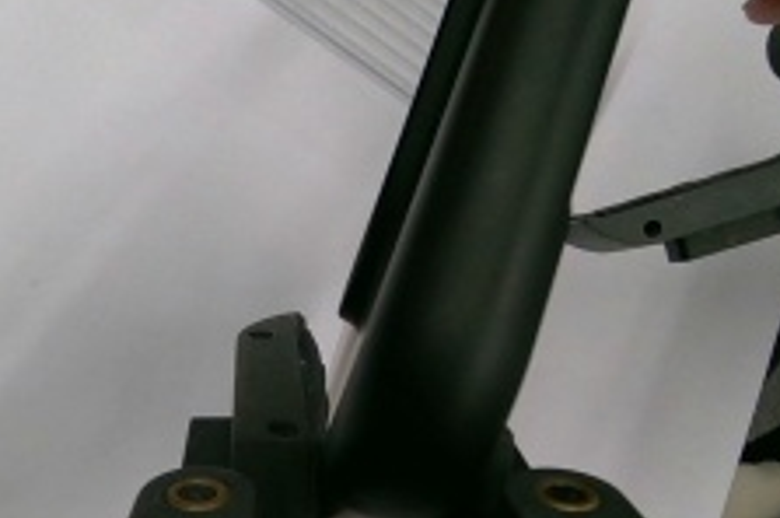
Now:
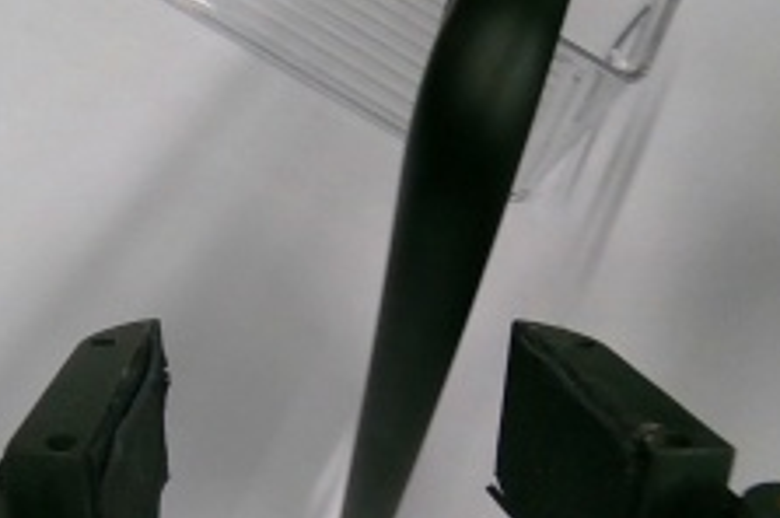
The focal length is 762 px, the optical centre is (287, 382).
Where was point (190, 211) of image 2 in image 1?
[186, 157]
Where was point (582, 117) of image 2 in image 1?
hidden
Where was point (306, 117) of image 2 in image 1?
[300, 72]
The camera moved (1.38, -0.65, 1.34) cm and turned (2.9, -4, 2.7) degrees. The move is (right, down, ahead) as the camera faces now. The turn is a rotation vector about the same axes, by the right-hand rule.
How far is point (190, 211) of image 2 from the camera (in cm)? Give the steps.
Match in image 1: (186, 157)
Lens distortion: small
Corrected for the turn = (186, 157) rotated by (-2.9, 4, -2.7) degrees = (231, 203)
Parallax in x = 231 - 190 = 41 px
Pixels from centre = 231 - 287 = -56 px
Depth = (focal length * move right - pixels from centre * move ahead) / parallax = (762 * 1.38 - (-56) * 1.34) / 41 = (1051.56 - (-75.04)) / 41 = 1126.6 / 41 = 27.5 cm
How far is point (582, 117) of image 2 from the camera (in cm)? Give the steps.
Match in image 1: hidden, so can't triangulate
Estimated depth ~ 27.3 cm
